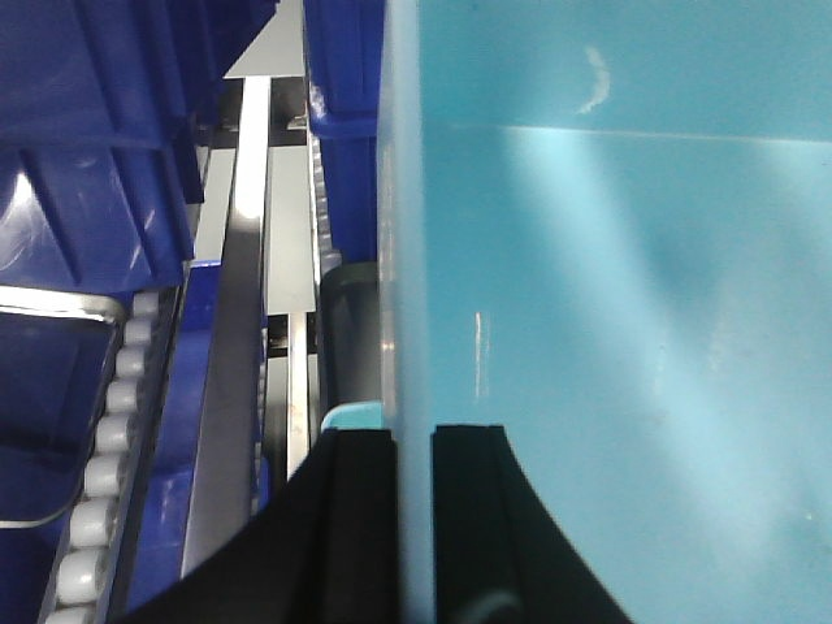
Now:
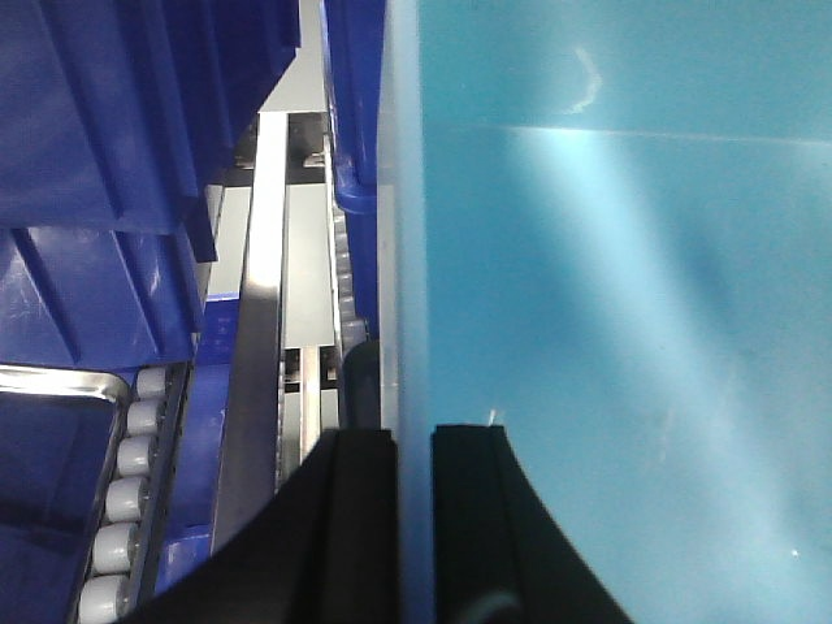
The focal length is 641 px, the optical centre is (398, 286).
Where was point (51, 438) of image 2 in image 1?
[55, 351]
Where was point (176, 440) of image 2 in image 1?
[169, 353]
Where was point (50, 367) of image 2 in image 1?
[53, 289]
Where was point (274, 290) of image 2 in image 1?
[257, 223]
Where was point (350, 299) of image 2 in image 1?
[327, 236]
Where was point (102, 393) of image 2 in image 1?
[101, 314]
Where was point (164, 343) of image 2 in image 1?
[157, 268]
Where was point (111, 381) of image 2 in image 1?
[109, 303]
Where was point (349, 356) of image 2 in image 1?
[325, 279]
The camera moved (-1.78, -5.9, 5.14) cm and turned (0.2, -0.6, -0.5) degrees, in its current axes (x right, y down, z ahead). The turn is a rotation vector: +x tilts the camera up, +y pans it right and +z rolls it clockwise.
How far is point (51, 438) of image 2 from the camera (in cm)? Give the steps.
Match in image 1: (55, 351)
Lens distortion: small
Without the rotation = (55, 351) rotated by (-0.2, 0.6, 0.5) degrees = (63, 350)
Disparity in y = 350 - 438 = -88 px
Pixels from centre = 350 - 286 = 64 px
Depth = (focal length × move down - pixels from centre × move ahead) / disparity = (641 × (-5.9) - 64 × 5.14) / (-88) = (-3781.9 - 328.96) / (-88) = -4110.86 / (-88) = 46.7 cm
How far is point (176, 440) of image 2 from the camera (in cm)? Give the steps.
Match in image 1: (169, 353)
Lens distortion: small
Without the rotation = (169, 353) rotated by (-0.2, 0.6, 0.5) degrees = (176, 353)
Disparity in y = 353 - 440 = -87 px
Pixels from centre = 353 - 286 = 67 px
Depth = (focal length × move down - pixels from centre × move ahead) / disparity = (641 × (-5.9) - 67 × 5.14) / (-87) = (-3781.9 - 344.38) / (-87) = -4126.28 / (-87) = 47.4 cm
